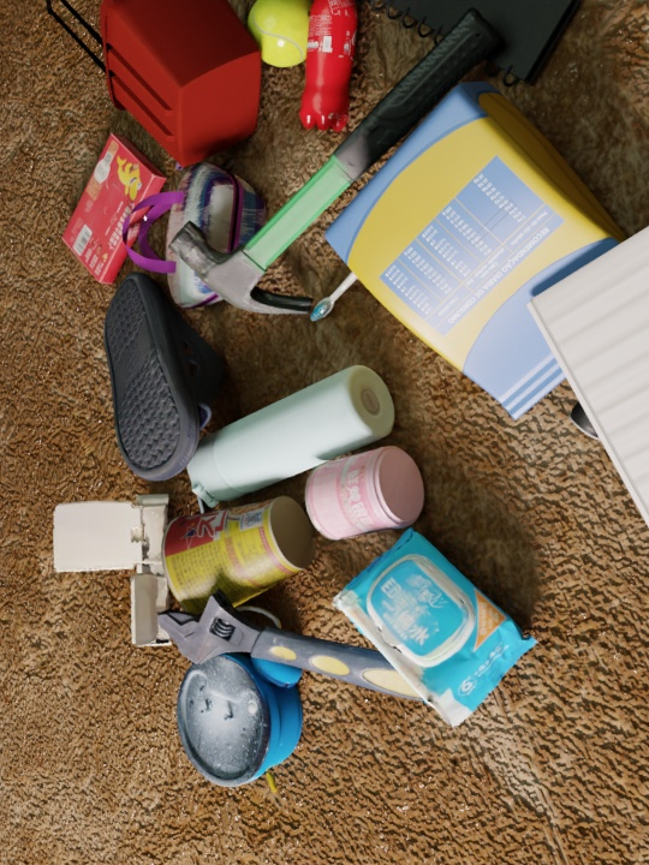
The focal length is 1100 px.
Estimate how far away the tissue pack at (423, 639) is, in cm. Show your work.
Edge pixels: (370, 564), (496, 686)
True span ~ 13.5 cm
Span in pixels = sqrt((496 - 370)**2 + (686 - 564)**2) = 175 px
Depth = focal length * true span / span in pixels = 1100 * 13.5 / 175 = 84.9 cm
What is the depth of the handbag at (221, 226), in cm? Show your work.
Edge pixels: (243, 179), (174, 302)
True span ~ 13.7 cm
Span in pixels = sqrt((243 - 174)**2 + (302 - 179)**2) = 141 px
Depth = focal length * true span / span in pixels = 1100 * 13.7 / 141 = 106.9 cm
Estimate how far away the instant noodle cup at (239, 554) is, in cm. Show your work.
Edge pixels: (165, 568), (313, 538)
True span ~ 13.5 cm
Span in pixels = sqrt((313 - 165)**2 + (568 - 538)**2) = 151 px
Depth = focal length * true span / span in pixels = 1100 * 13.5 / 151 = 98.3 cm
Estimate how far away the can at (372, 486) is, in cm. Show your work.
Edge pixels: (305, 504), (423, 482)
True span ~ 9.9 cm
Span in pixels = sqrt((423 - 305)**2 + (504 - 482)**2) = 120 px
Depth = focal length * true span / span in pixels = 1100 * 9.9 / 120 = 90.8 cm
